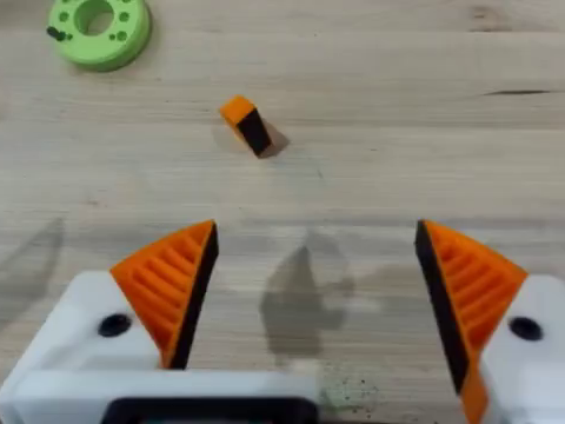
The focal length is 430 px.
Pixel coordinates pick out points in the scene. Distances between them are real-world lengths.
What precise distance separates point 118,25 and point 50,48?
0.080 meters

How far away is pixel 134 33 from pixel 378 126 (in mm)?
235

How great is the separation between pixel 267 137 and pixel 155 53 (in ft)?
0.494

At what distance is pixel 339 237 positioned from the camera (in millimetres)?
367

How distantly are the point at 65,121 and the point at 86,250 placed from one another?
123mm

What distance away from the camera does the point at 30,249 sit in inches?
15.64

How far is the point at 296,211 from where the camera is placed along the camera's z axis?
0.375 metres

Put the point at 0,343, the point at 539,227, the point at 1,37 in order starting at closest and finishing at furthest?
1. the point at 539,227
2. the point at 0,343
3. the point at 1,37

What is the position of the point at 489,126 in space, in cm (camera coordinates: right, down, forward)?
(18.1, -7.5, 36.5)

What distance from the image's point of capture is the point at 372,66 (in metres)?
0.385

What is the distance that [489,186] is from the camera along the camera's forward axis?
0.357m

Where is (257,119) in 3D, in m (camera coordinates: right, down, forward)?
(-0.018, -0.067, 0.314)

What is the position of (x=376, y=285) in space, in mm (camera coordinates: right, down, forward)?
(79, 62, 357)

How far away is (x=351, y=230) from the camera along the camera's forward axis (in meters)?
0.367

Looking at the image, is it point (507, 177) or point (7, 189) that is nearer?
point (507, 177)

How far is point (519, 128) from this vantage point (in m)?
0.361

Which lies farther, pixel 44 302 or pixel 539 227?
pixel 44 302

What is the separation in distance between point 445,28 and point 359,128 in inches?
4.84

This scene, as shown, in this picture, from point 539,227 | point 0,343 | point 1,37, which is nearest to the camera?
point 539,227

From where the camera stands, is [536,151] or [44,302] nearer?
[536,151]

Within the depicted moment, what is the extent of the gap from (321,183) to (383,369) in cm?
16.3

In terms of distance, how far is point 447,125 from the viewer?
369 millimetres

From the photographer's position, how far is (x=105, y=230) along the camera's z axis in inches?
15.45
